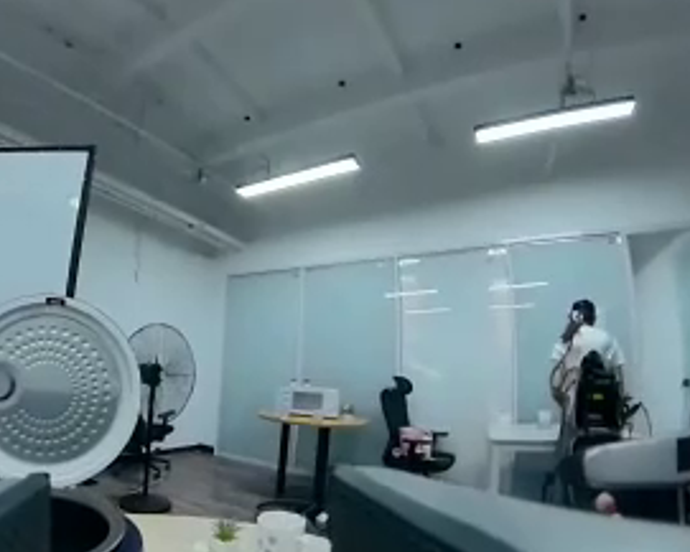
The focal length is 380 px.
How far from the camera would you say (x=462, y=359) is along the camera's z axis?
3.813 metres

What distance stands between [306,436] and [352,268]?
6.272 ft

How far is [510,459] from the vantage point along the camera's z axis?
3.401m

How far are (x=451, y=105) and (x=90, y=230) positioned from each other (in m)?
3.821

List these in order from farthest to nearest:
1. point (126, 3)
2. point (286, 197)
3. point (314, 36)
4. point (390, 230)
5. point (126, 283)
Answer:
point (286, 197)
point (390, 230)
point (126, 283)
point (314, 36)
point (126, 3)

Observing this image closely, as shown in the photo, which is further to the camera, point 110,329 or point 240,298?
point 240,298

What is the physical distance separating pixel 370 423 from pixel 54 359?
3.832m

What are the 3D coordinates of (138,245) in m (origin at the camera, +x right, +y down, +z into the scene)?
(-2.215, -0.360, 3.780)

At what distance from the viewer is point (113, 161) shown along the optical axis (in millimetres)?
3427

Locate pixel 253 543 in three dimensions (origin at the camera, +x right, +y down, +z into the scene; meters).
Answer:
(-0.161, 0.598, 0.741)

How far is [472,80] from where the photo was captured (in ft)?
10.663

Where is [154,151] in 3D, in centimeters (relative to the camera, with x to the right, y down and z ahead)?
(-205.8, -146.6, 385.6)

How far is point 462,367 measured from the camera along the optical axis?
149.13 inches

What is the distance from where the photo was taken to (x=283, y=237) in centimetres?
479.8

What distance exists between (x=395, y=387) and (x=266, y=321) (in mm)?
1791

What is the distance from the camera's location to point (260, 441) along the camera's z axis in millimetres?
4216

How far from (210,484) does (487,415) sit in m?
2.622

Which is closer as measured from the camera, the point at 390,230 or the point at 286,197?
the point at 390,230

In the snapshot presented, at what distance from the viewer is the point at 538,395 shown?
350.9 centimetres

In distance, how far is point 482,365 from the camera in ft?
12.257

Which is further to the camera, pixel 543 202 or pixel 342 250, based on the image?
pixel 342 250

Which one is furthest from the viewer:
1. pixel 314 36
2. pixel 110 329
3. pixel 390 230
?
pixel 390 230

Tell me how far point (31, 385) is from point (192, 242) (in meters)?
4.527
